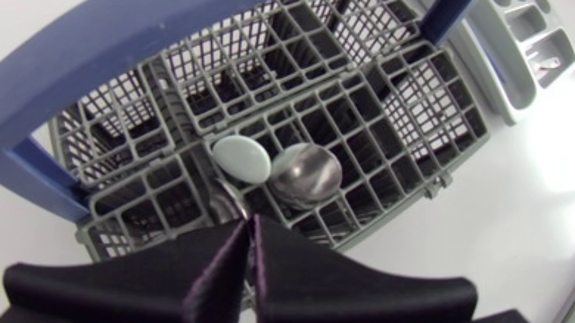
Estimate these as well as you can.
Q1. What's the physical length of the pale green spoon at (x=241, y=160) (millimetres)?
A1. approx. 24 millimetres

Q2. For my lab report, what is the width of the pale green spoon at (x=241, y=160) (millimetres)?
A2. approx. 17 millimetres

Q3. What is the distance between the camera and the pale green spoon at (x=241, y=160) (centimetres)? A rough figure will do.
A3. approx. 13 centimetres

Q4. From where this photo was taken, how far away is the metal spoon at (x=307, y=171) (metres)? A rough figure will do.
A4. approx. 0.13 metres

